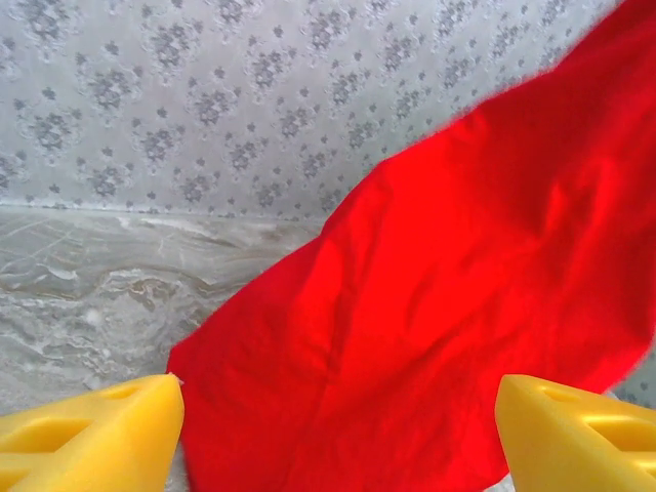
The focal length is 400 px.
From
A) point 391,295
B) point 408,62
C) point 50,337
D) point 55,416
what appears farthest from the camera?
point 408,62

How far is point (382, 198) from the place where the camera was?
0.906ft

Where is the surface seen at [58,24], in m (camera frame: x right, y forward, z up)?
(-0.275, 0.399, 0.223)

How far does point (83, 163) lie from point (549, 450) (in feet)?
1.896

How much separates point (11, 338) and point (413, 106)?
0.589 m

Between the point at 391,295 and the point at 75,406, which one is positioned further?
the point at 391,295

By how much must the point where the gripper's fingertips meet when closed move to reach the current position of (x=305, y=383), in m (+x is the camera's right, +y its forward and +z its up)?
(-0.021, 0.198, -0.064)

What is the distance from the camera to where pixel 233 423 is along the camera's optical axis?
1.048 ft

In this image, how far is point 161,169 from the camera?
550 mm

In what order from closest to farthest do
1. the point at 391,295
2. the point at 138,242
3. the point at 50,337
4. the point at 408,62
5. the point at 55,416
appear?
1. the point at 55,416
2. the point at 391,295
3. the point at 50,337
4. the point at 138,242
5. the point at 408,62

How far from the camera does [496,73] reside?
64.8 centimetres

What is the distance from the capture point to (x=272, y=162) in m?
0.610

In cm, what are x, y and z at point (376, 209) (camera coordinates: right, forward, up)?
(3.0, 27.7, 2.5)

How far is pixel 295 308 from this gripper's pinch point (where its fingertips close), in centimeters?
19.1

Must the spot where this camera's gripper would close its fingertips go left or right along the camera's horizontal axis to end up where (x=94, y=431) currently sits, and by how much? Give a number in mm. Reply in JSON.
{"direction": "left", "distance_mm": 41}

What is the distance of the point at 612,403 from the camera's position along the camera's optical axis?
0.075m

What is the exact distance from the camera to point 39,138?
0.466 metres

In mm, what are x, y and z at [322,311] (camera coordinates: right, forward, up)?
(-7, 283, -45)

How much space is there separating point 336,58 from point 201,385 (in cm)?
43.2

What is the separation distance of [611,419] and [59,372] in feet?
1.425

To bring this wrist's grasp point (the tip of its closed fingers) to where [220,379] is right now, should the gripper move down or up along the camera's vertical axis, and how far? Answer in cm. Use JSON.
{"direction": "down", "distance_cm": 7.2}

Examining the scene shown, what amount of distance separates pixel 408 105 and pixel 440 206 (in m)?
0.410

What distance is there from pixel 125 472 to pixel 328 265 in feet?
0.711

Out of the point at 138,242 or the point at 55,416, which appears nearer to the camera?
the point at 55,416

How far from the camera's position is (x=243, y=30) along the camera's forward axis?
1.529ft

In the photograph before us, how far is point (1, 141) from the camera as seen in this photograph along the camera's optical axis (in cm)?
45.3

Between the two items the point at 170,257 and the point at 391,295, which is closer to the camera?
the point at 391,295
